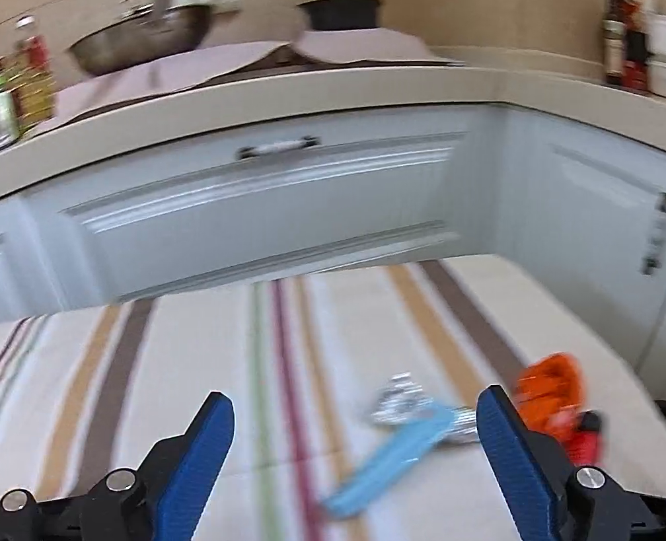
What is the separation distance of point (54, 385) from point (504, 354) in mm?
361

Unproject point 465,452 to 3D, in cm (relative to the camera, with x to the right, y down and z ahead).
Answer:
(7.4, 10.2, 20.3)

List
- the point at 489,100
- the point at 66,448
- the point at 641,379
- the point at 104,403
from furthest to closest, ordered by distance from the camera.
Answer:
the point at 489,100 > the point at 641,379 > the point at 104,403 > the point at 66,448

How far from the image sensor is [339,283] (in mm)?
374

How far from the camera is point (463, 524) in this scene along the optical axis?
0.164m

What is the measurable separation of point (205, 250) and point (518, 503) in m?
0.584

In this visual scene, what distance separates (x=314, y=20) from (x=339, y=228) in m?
0.478

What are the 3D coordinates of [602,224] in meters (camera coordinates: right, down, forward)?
(0.405, -0.075, 0.513)

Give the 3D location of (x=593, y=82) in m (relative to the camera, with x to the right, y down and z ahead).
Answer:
(0.597, -0.452, 0.727)

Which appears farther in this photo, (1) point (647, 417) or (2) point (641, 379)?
(2) point (641, 379)

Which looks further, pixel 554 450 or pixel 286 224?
pixel 286 224

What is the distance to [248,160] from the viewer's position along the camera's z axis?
56.5 cm

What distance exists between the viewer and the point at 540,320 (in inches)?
11.77

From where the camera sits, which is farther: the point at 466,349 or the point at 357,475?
the point at 466,349

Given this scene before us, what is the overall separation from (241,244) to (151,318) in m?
0.284

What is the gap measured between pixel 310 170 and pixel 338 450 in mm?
468

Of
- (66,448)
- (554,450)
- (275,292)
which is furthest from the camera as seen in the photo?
(275,292)

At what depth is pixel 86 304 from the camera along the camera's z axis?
1.872 feet

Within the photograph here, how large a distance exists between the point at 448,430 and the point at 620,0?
96.5 centimetres

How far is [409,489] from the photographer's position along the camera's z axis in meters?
0.187

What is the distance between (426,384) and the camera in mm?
254

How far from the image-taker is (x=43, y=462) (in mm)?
203

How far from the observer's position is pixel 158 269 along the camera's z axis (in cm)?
58.8
